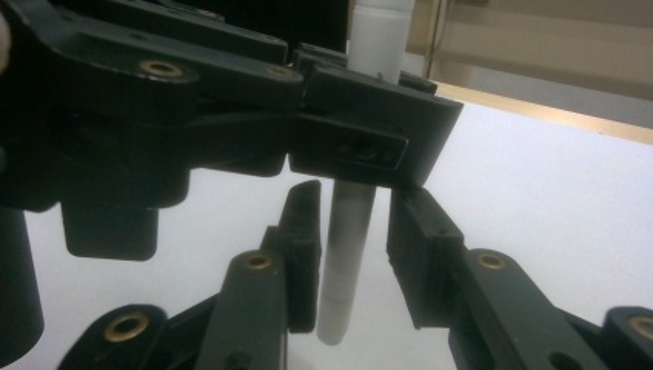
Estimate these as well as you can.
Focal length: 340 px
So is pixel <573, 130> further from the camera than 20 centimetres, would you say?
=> yes
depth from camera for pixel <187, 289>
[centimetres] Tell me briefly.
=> Looks like 19.3 centimetres.
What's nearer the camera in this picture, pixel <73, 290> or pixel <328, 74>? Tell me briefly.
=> That would be pixel <328, 74>.
